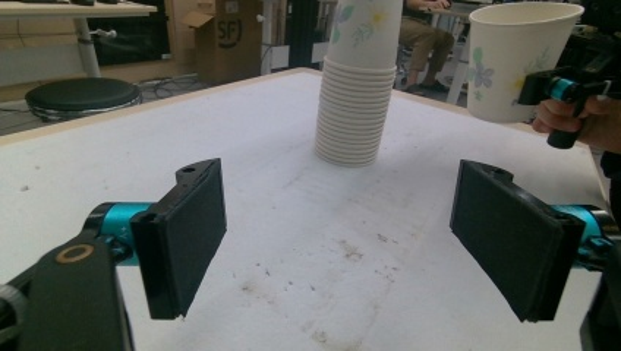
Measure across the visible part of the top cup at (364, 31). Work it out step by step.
True size ≈ 5.8 cm
Edges: (333, 28), (397, 36)
Size in the image = √((397 - 333)² + (36 - 28)²) = 64 px
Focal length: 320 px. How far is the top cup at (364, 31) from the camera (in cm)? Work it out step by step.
Depth = focal length × true size / size in the image = 320 × 5.8 / 64 = 29.0 cm
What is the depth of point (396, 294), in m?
0.20
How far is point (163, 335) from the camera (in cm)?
16.0
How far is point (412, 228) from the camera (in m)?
0.26
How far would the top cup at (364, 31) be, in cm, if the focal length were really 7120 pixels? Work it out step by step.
Depth = focal length × true size / size in the image = 7120 × 5.8 / 64 = 645.2 cm
